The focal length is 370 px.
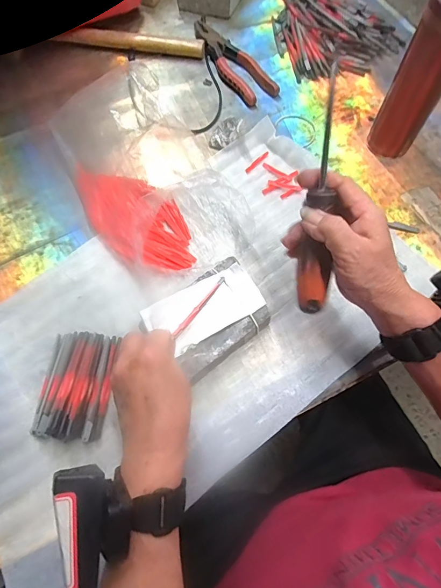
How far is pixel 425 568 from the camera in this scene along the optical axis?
0.645ft

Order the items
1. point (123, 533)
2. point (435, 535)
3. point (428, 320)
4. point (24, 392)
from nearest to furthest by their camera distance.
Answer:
point (435, 535) → point (123, 533) → point (428, 320) → point (24, 392)

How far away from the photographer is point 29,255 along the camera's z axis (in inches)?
17.58

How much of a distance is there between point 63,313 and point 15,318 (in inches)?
2.11

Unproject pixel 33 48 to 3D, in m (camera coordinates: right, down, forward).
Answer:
(-0.301, -0.395, 0.587)

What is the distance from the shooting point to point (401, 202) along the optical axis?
1.562ft

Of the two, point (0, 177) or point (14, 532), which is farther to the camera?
point (0, 177)

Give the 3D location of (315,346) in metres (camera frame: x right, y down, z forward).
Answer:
(0.104, 0.058, 0.398)

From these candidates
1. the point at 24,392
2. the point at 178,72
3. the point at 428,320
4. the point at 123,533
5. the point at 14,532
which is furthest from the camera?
the point at 178,72

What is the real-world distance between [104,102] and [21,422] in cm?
37.9

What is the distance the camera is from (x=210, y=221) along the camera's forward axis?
18.05 inches

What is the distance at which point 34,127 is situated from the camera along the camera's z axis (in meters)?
0.535

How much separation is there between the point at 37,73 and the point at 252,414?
2.018ft

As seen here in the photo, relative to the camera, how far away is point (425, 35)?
0.377 m

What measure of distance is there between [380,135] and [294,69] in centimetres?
19.3

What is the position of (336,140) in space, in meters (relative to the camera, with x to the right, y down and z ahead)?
(0.165, -0.218, 0.519)

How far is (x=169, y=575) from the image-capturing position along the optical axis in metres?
0.241

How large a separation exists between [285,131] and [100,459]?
48.0 centimetres

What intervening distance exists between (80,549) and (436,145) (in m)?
0.613

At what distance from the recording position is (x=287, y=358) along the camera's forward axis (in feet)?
1.284

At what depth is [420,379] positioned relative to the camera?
1.014 feet

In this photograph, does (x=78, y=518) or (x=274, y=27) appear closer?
(x=78, y=518)

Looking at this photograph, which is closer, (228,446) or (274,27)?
(228,446)
